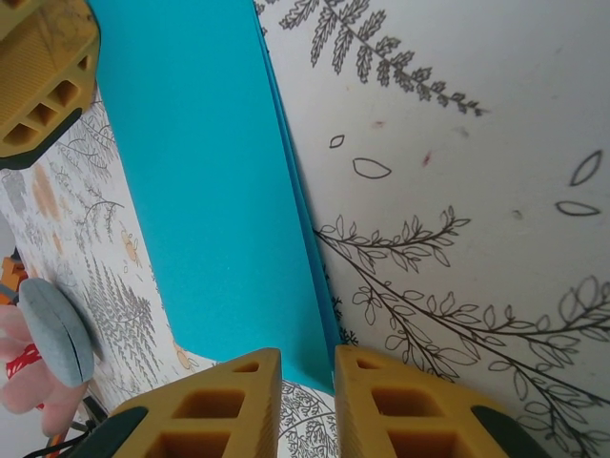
<question>i need the depth for point (183,262)
Round it.</question>
<answer>I'd say 6 in.</answer>
<question>What's the camera depth reading for point (417,441)? Round it.</question>
<answer>I'd say 2 in.</answer>
<question>Seen from the camera, which is farther off, point (374,240) or point (213,117)?</question>
<answer>I think point (213,117).</answer>
<question>camera to point (275,402) distance pls
Round it.</question>
<answer>That's 3 in.</answer>
